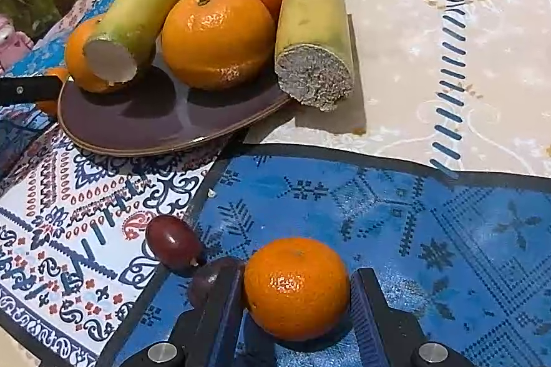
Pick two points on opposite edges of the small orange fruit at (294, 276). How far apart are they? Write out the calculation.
True size: about 3.2 cm
Opposite edges: (290, 238), (303, 340)
Apparent size = sqrt((303 - 290)^2 + (340 - 238)^2) = 103 px
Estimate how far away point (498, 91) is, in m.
0.170
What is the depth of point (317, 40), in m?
0.158
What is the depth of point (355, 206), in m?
0.159
